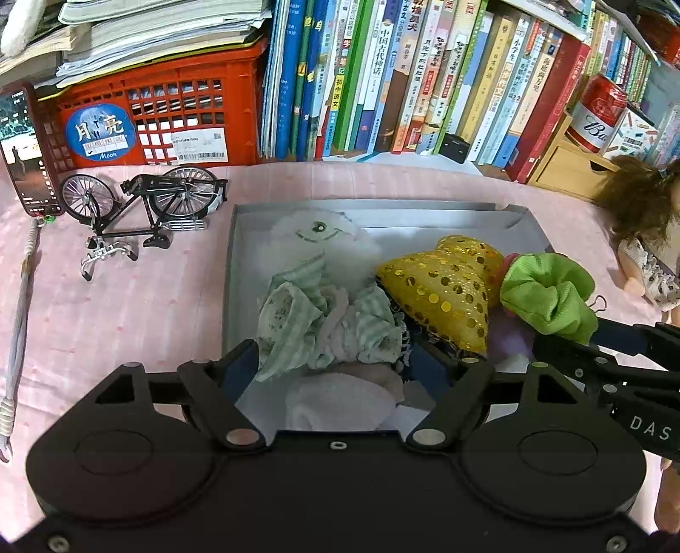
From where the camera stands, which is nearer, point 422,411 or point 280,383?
point 422,411

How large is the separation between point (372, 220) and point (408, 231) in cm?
3.6

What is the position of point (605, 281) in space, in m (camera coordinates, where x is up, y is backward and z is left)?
(-0.009, -0.307, -0.347)

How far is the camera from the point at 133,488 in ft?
0.124

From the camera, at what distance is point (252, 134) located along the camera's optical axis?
29.0cm

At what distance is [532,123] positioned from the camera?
13.28 inches

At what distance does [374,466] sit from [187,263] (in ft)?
0.787

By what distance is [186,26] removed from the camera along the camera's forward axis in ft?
0.564

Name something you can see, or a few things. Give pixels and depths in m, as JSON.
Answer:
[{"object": "white fluffy toy", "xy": [323, 242], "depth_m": 0.223}]

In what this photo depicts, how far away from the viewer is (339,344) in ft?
0.552

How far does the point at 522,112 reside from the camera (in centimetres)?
33.2

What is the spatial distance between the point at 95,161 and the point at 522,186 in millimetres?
561

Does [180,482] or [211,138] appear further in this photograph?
[211,138]

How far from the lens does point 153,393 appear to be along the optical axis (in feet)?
0.263

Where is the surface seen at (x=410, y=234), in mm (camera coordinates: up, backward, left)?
(39, -288, -65)

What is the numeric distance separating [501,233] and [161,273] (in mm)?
334

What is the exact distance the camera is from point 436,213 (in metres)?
0.287

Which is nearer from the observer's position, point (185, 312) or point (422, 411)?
point (422, 411)
